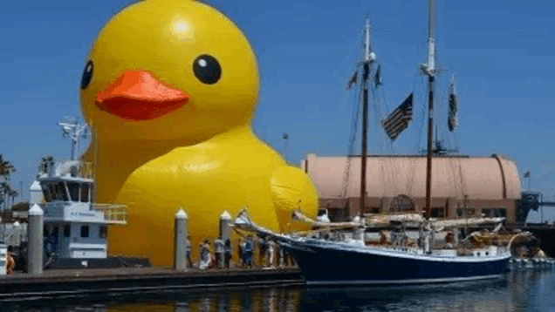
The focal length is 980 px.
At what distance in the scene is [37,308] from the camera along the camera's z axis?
2380 cm

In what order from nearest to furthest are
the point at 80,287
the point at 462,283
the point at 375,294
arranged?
the point at 80,287, the point at 375,294, the point at 462,283

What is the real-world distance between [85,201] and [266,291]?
20.6 feet

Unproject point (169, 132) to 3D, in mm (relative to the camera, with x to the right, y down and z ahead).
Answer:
(-3504, -780, 31703)

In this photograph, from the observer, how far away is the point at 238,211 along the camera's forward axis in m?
31.4

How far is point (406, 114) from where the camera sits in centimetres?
4166

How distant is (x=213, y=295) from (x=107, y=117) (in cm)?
737

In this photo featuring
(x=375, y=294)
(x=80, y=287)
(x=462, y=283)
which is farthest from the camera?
(x=462, y=283)

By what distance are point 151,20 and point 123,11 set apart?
5.40 ft

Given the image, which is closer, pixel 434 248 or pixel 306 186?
pixel 306 186

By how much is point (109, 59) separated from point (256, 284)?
875cm

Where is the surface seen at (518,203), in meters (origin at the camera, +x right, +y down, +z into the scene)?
(18.57, 3.66, 75.06)

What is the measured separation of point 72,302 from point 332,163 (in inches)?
1821

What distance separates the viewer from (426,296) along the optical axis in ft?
102

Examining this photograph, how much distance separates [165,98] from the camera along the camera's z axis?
101ft

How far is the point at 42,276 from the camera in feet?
84.6

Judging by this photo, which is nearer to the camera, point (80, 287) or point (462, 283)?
point (80, 287)

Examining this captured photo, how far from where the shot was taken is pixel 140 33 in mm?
31781

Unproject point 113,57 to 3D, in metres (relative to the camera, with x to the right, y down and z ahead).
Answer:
(-5.34, -3.19, 31.66)

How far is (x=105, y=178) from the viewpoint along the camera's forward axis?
105 ft

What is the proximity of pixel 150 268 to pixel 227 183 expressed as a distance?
3664 mm

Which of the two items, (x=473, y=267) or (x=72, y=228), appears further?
(x=473, y=267)

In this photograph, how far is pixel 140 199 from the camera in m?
30.7
